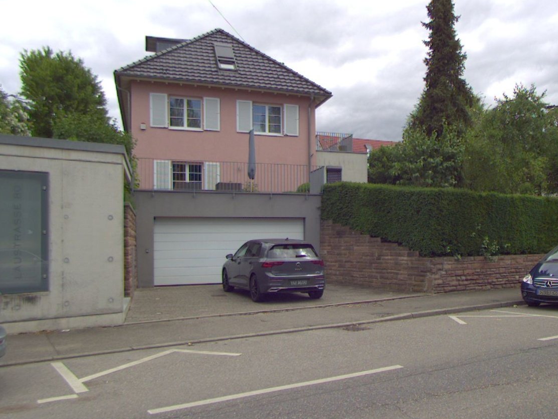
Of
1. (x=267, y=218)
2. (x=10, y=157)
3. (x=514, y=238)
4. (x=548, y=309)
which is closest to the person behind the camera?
(x=10, y=157)

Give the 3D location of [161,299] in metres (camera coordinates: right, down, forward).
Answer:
(-2.69, 1.99, 11.64)

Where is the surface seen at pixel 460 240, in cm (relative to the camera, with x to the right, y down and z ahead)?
(514, 84, 1355)

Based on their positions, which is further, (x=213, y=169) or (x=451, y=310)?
(x=213, y=169)

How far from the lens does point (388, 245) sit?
14.1 meters

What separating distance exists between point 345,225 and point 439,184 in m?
3.62

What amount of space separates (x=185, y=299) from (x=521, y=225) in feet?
34.4

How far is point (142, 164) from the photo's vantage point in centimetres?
2205

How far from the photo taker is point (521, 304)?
11.0 meters

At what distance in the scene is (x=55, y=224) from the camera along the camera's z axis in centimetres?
846

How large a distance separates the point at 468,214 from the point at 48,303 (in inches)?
420

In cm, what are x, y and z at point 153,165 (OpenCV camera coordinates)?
(-538, -182, 2208)

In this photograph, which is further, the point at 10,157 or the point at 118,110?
the point at 118,110

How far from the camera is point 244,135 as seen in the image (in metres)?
23.2

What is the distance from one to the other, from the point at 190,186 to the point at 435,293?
8280 mm

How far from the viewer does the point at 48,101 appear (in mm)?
36911

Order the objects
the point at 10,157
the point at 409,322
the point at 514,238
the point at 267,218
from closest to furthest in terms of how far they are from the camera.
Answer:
the point at 10,157
the point at 409,322
the point at 514,238
the point at 267,218

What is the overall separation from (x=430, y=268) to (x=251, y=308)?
5314 millimetres

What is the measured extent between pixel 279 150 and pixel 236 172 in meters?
2.26

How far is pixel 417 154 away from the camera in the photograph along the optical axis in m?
14.6

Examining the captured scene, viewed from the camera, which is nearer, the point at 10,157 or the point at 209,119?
the point at 10,157

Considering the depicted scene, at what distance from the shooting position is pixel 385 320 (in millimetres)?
9020

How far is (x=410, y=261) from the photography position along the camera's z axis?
1334 cm
